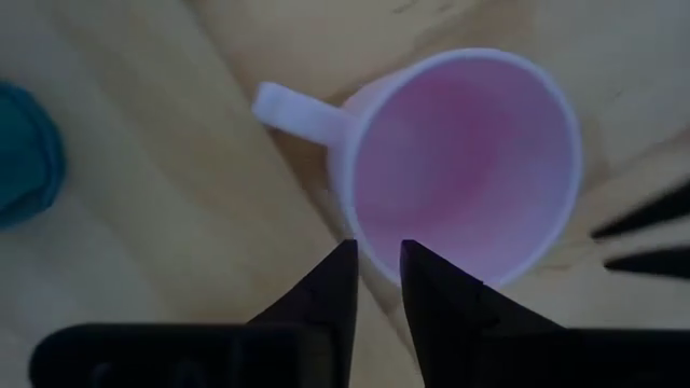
1. Quick check: how far is the point at [652, 289] from the lilac mug at [465, 162], in cm? No need to be exact.
22 cm.
2. Please report the distance between the lens and the point at [652, 289]. (Unit: cm) No need to be exact.
27 cm.
3. Tell me if the point at [419, 348] is farther away than the point at [240, 18]. Write 1 for yes and 0 for no.
0
4. Depth to the lilac mug at [465, 162], please. (Unit: cm) No need to be exact.
18 cm.
5. Report the depth value at the point at [575, 83]. (Unit: cm) No need to be exact.
22 cm.
6. Depth to the point at [21, 332], please. (Unit: cm) No need to be exact.
16 cm.
7. Tell me if the point at [96, 21] is farther away than the point at [617, 299]. Write 1 for yes and 0 for no.
0
